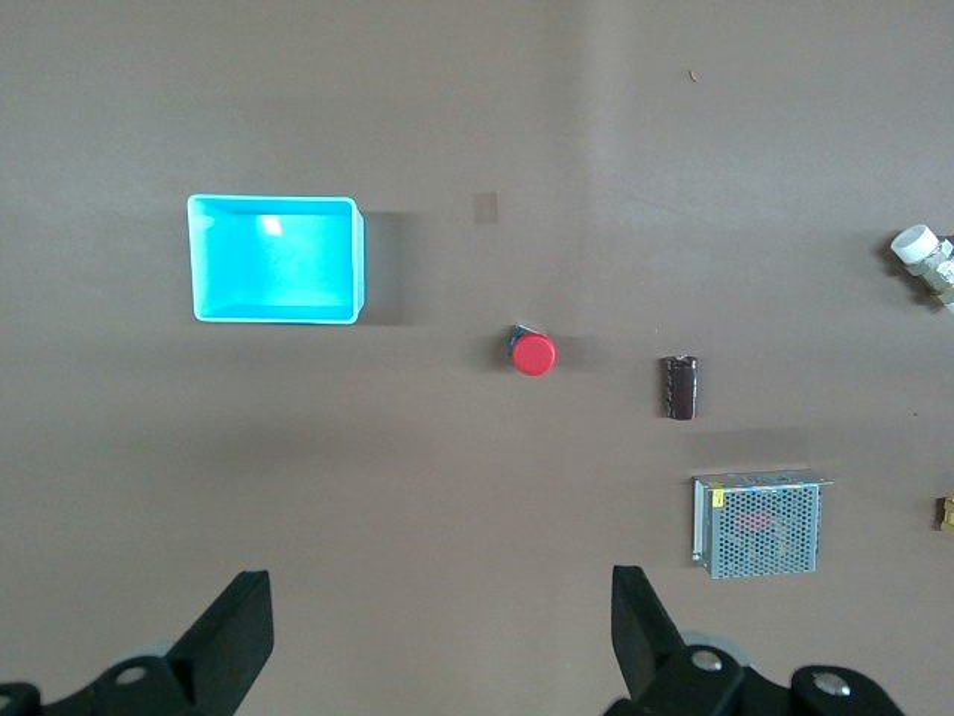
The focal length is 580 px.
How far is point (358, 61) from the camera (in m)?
0.539
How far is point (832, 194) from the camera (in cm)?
56.6
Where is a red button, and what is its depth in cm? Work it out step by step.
Pixel: (534, 351)
Edge pixels: (512, 354), (555, 354)
Size in pixels = 555 - 512 = 43 px
Real size: about 3.8 cm
Depth = focal length * real size / size in pixels = 580 * 3.8 / 43 = 51.3 cm
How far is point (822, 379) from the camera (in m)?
0.598
